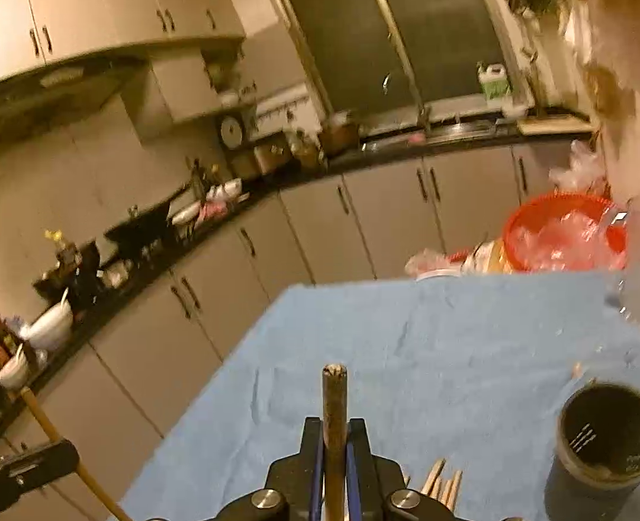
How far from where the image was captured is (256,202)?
63.73 inches

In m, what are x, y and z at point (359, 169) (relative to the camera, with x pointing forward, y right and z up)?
(1.535, 0.163, 0.396)

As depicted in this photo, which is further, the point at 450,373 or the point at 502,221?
the point at 502,221

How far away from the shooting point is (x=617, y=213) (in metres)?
0.327

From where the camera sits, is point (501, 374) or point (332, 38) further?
point (332, 38)

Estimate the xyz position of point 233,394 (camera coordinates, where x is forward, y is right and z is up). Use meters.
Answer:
(0.476, -0.123, -0.184)

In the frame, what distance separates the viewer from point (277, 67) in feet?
6.452

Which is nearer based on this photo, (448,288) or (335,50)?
(448,288)

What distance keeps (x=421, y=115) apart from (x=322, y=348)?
1.528 meters

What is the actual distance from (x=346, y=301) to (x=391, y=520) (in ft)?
1.761

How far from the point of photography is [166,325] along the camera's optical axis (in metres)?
1.135

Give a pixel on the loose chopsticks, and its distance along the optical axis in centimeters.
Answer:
[436, 472], 26.9 centimeters

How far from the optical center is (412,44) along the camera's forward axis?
1710 millimetres

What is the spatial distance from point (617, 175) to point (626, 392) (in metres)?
1.021

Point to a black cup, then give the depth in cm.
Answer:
(605, 454), 18.5 cm

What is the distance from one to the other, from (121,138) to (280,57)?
99.9cm

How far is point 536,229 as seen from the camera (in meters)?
0.787

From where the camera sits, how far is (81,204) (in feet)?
4.496

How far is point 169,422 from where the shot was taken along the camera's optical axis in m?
1.070
